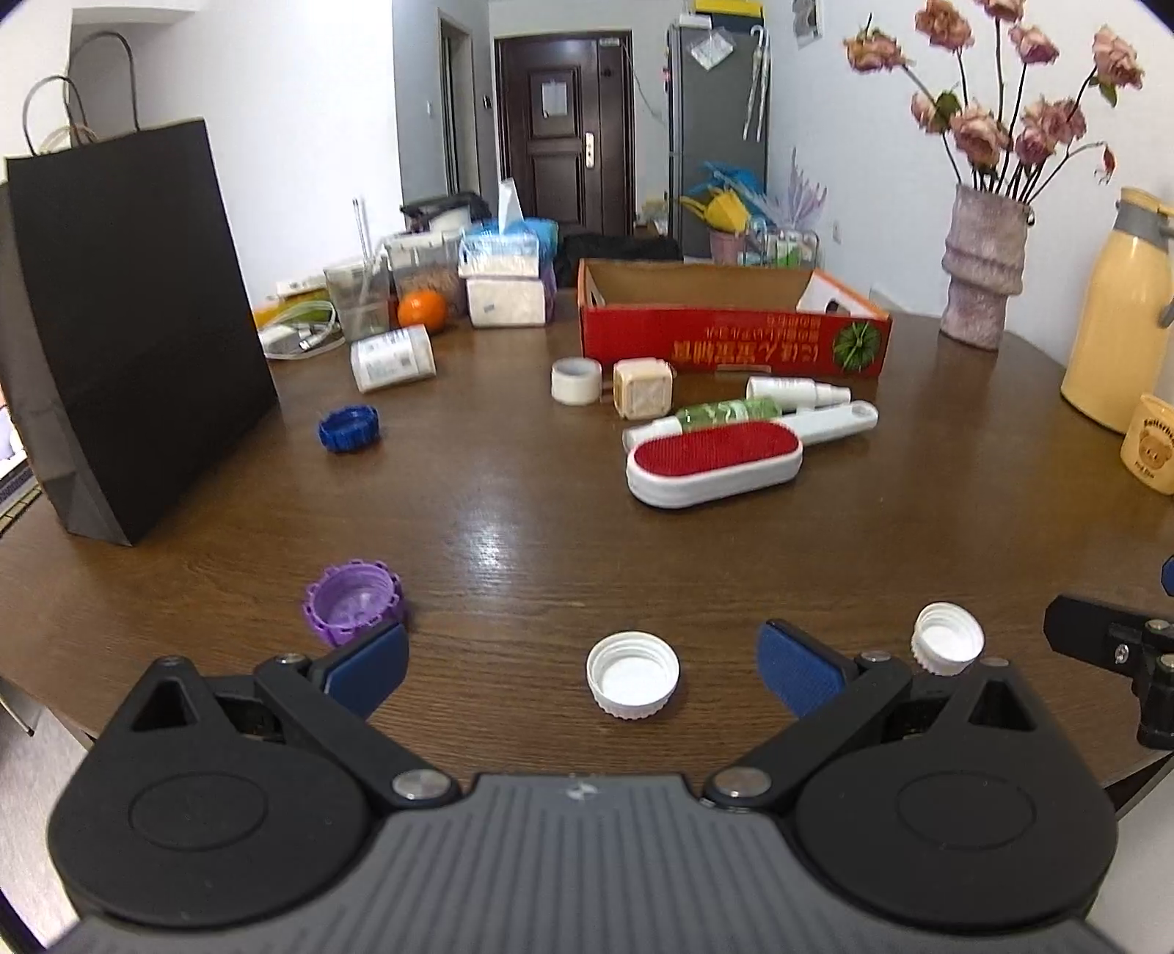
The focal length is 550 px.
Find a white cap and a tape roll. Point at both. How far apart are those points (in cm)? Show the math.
White cap: at (632, 673), depth ~ 24.2 cm
Tape roll: at (574, 378), depth ~ 47.1 cm
Gap across the image ~ 18.3 cm
Depth gap = 47.1 - 24.2 = 22.9 cm
Total distance = sqrt(gap across the image**2 + depth gap**2) = sqrt(18.3**2 + 22.9**2) = 29.3 cm
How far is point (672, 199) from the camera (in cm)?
296.5
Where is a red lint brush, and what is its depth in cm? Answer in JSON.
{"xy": [714, 463], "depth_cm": 34.6}
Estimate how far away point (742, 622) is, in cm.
27.2
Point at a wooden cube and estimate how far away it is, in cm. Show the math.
Pixel: (644, 387)
Edges: (613, 390), (672, 390)
Size in the image = 672 - 613 = 59 px
Actual size ~ 4.9 cm
Distance = focal length * actual size / size in the image = 550 * 4.9 / 59 = 45.7 cm
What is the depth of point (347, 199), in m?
2.483
